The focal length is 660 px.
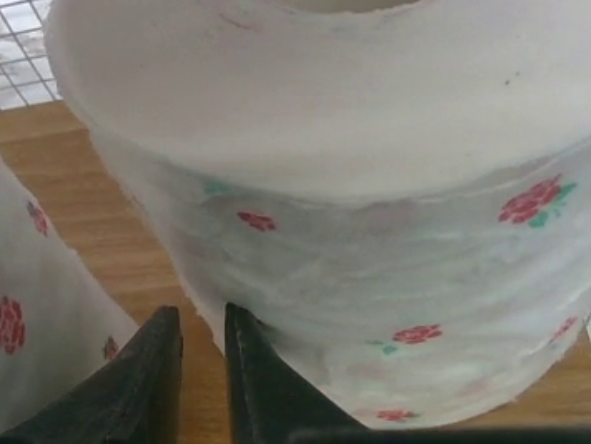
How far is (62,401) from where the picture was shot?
8.7 centimetres

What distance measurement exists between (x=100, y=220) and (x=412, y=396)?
148 millimetres

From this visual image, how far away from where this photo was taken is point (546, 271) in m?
0.116

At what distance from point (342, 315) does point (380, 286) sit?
0.041 ft

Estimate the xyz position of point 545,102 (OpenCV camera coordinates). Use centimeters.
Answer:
(3.3, -1.6, 9.0)

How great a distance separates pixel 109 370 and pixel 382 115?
57 mm

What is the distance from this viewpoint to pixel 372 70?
0.320ft

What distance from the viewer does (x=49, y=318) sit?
11.6 cm

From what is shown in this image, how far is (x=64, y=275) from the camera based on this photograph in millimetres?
124

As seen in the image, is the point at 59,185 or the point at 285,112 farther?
the point at 59,185

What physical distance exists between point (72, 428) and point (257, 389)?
0.087 feet

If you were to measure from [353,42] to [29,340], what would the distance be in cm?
7.3

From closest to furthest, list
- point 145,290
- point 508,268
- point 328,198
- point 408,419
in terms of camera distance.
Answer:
1. point 328,198
2. point 508,268
3. point 408,419
4. point 145,290

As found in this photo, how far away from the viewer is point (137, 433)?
0.258 ft

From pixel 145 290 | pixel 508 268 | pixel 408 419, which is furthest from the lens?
pixel 145 290

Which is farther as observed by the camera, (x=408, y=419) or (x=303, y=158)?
(x=408, y=419)

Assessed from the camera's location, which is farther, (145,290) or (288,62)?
(145,290)

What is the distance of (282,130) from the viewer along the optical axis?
0.094 m

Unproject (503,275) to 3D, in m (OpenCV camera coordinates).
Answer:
(0.034, 0.009, 0.111)

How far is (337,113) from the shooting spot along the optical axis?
95 millimetres

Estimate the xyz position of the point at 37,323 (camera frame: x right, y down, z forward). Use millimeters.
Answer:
(-46, 18, 112)

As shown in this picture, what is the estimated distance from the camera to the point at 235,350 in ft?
0.364

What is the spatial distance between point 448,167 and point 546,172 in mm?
13
